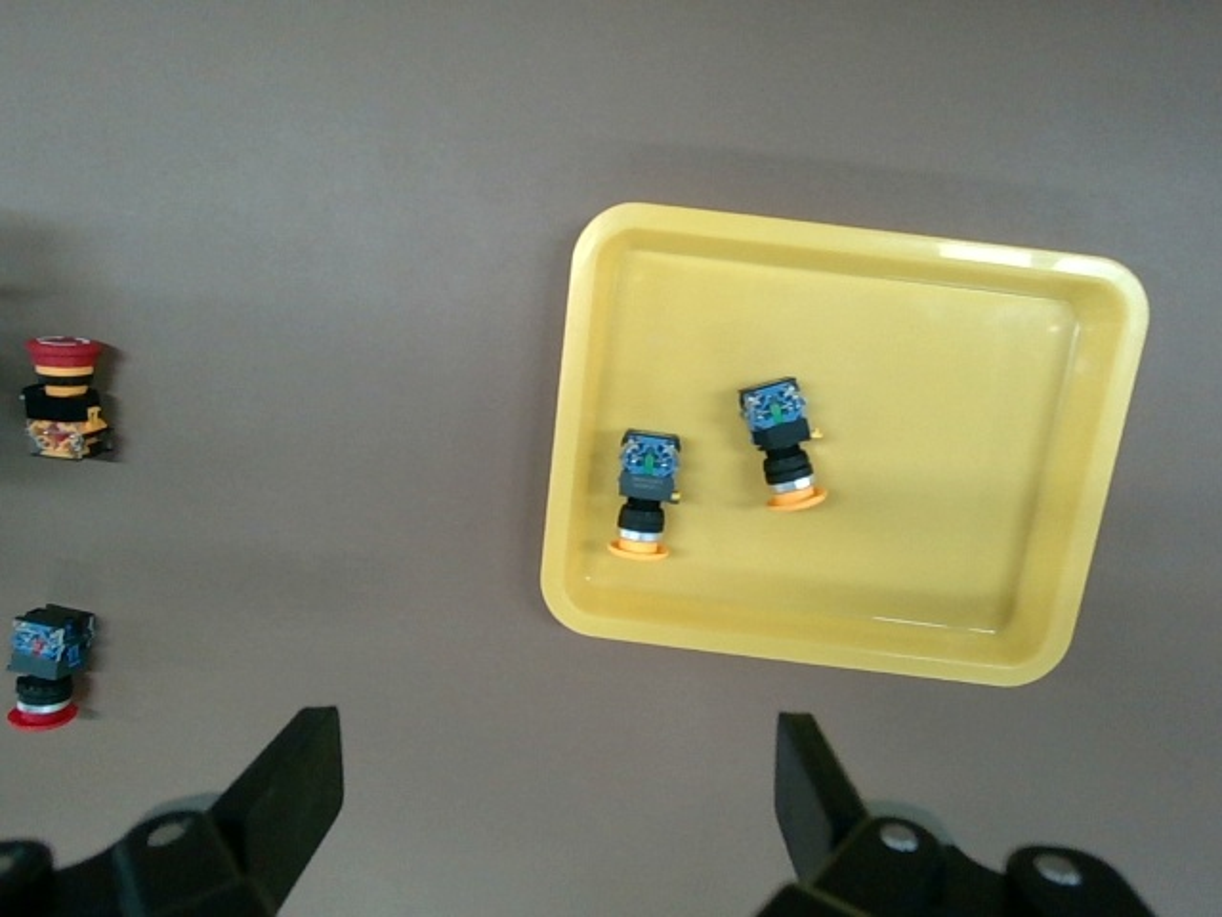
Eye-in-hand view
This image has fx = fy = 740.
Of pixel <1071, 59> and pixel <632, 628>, pixel <632, 628> is higher.
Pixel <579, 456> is 0.021 m above the table.
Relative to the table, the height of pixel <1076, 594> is 0.024 m.
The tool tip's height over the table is 0.319 m.
